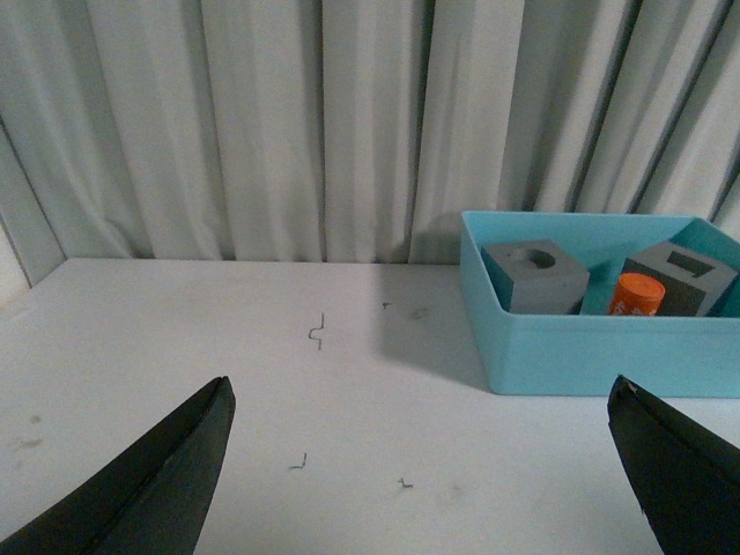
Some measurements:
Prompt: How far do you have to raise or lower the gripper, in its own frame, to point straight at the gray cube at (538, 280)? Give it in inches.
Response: Down by 6.7 inches

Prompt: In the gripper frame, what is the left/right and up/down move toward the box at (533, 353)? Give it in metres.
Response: Right by 0.142 metres, down by 0.196 metres

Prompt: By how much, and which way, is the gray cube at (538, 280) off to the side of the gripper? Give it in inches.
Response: Right by 6.7 inches

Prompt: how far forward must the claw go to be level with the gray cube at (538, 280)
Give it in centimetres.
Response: 34.5 centimetres

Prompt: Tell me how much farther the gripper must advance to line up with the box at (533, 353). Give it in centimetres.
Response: 25.6 centimetres

